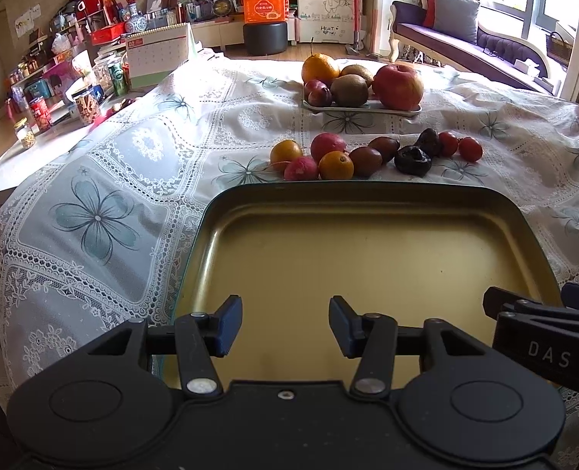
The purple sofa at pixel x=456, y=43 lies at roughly 123cm from the camera.
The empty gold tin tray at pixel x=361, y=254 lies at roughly 24cm from the camera.
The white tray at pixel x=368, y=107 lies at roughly 40cm from the camera.
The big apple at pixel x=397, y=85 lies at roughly 34cm from the camera.
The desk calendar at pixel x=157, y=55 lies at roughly 74cm from the camera.
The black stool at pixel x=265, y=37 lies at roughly 197cm from the camera.
